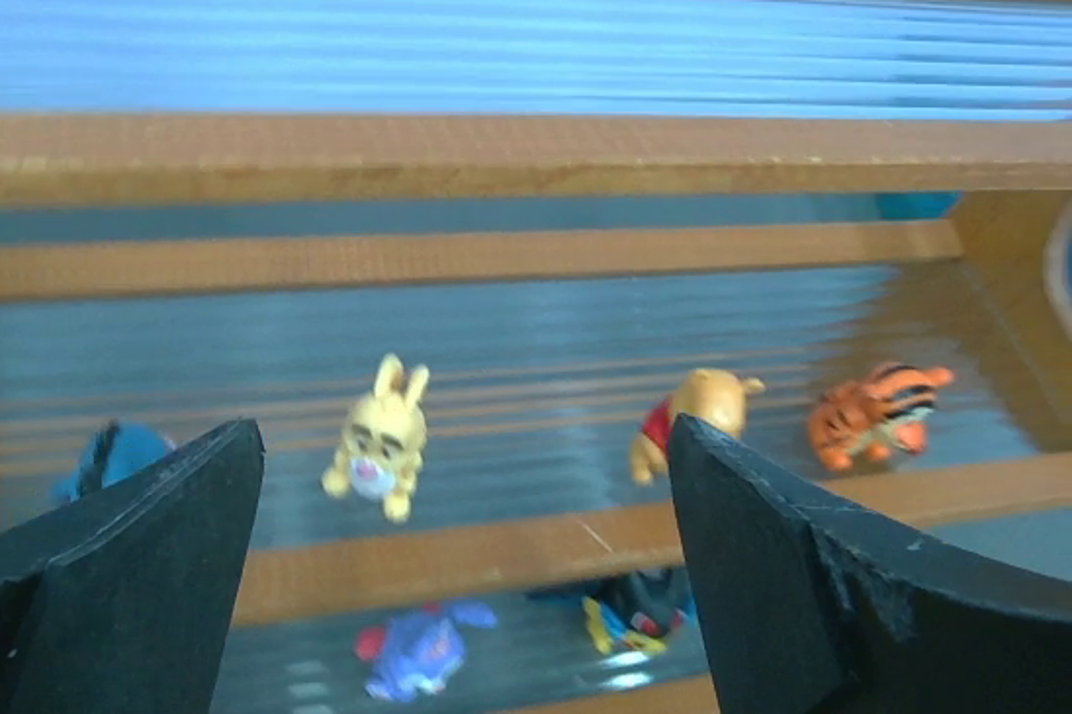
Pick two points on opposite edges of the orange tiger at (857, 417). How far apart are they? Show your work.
Physical size ~ 4.6 cm
Edge pixels: (808, 429), (935, 400)
Apparent size = sqrt((935 - 808)**2 + (429 - 400)**2) = 130 px
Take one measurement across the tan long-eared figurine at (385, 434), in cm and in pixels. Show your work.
Physical size ~ 2.4 cm
Edge pixels: (348, 419), (424, 450)
Apparent size = sqrt((424 - 348)**2 + (450 - 419)**2) = 82 px
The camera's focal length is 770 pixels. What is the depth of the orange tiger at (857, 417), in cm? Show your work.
Depth = focal length * physical size / apparent size = 770 * 4.6 / 130 = 27.2 cm
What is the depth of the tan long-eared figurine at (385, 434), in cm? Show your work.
Depth = focal length * physical size / apparent size = 770 * 2.4 / 82 = 22.5 cm
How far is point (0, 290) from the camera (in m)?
0.273
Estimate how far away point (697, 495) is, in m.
0.130
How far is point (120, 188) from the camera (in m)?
0.135
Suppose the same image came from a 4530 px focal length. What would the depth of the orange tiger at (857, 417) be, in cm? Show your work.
Depth = focal length * physical size / apparent size = 4530 * 4.6 / 130 = 160.3 cm
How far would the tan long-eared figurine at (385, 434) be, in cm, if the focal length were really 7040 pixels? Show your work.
Depth = focal length * physical size / apparent size = 7040 * 2.4 / 82 = 206.0 cm
